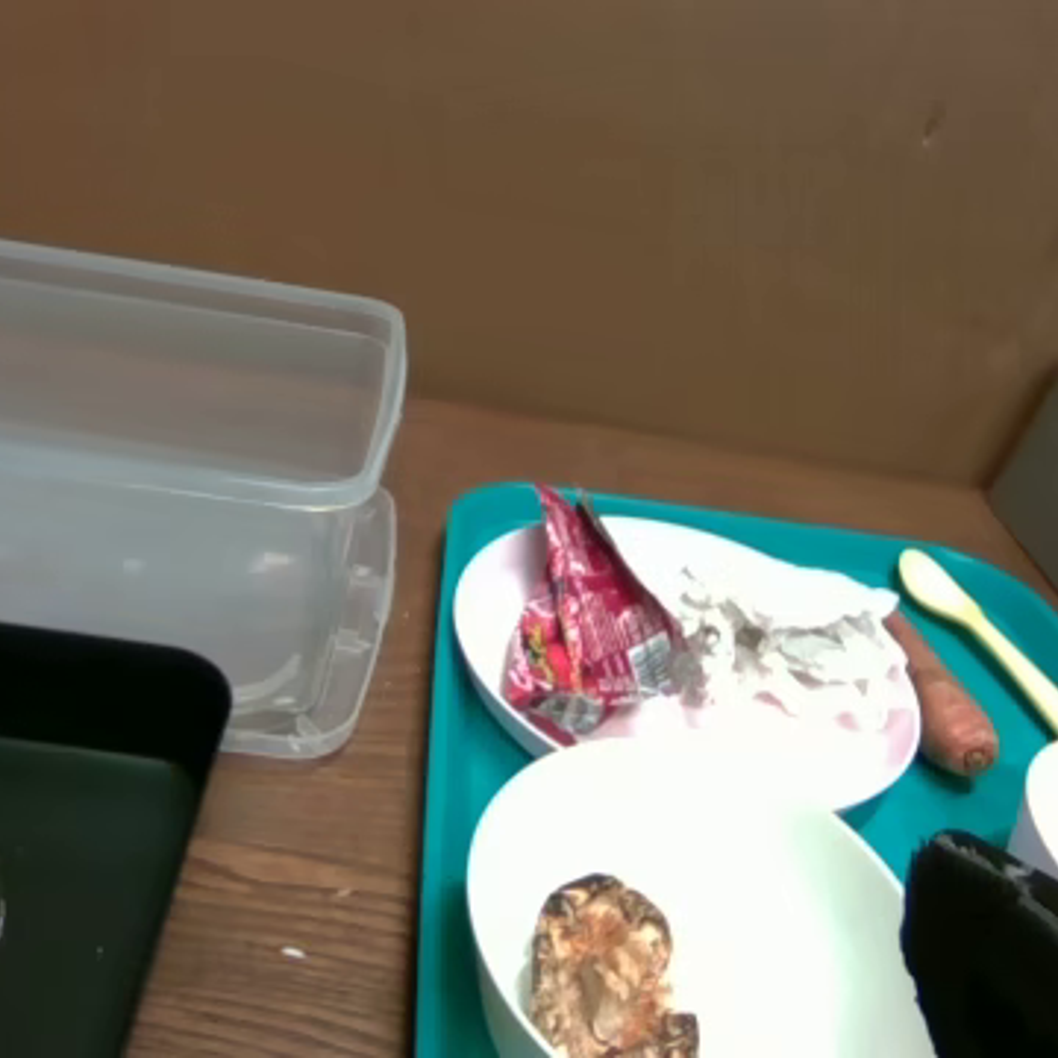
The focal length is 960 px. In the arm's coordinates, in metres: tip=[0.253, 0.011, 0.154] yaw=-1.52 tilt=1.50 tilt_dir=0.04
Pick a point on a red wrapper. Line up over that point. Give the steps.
Red wrapper: pixel (601, 656)
Going straight down, the gripper lands: below the image
Error right in the image ≈ 0.080 m
Error up in the image ≈ 0.222 m
Image right, in the arm's axes = (cos(yaw), sin(yaw)) = (cos(-1.52), sin(-1.52)) = (0.051, -0.999)
Image up, in the arm's axes = (-sin(yaw), cos(yaw)) = (0.999, 0.051)
Move = error right * image right + error up * image up = 0.080 * (0.051, -0.999) + 0.222 * (0.999, 0.051) = (0.226, -0.069) m
New position = tip + move = (0.253, 0.011) + (0.226, -0.069) = (0.479, -0.058) m
Distance to move = sqrt(0.226^2 + (-0.069)^2) = 0.236 m
Lined up already (within 0.02 m)? 0.236 >= 0.02, so no
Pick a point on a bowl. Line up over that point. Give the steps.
Bowl: pixel (665, 812)
Going straight down, the gripper lands: below the image
Error right in the image ≈ 0.086 m
Error up in the image ≈ 0.138 m
Image right, in the arm's axes = (cos(yaw), sin(yaw)) = (cos(-1.52), sin(-1.52)) = (0.051, -0.999)
Image up, in the arm's axes = (-sin(yaw), cos(yaw)) = (0.999, 0.051)
Move = error right * image right + error up * image up = 0.086 * (0.051, -0.999) + 0.138 * (0.999, 0.051) = (0.142, -0.079) m
New position = tip + move = (0.253, 0.011) + (0.142, -0.079) = (0.395, -0.068) m
Distance to move = sqrt(0.142^2 + (-0.079)^2) = 0.162 m
Lined up already (within 0.02 m)? 0.162 >= 0.02, so no
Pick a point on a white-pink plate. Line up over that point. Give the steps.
White-pink plate: pixel (847, 762)
Going straight down, the gripper lands: below the image
Error right in the image ≈ 0.174 m
Error up in the image ≈ 0.197 m
Image right, in the arm's axes = (cos(yaw), sin(yaw)) = (cos(-1.52), sin(-1.52)) = (0.051, -0.999)
Image up, in the arm's axes = (-sin(yaw), cos(yaw)) = (0.999, 0.051)
Move = error right * image right + error up * image up = 0.174 * (0.051, -0.999) + 0.197 * (0.999, 0.051) = (0.206, -0.164) m
New position = tip + move = (0.253, 0.011) + (0.206, -0.164) = (0.459, -0.153) m
Distance to move = sqrt(0.206^2 + (-0.164)^2) = 0.263 m
Lined up already (within 0.02 m)? 0.263 >= 0.02, so no
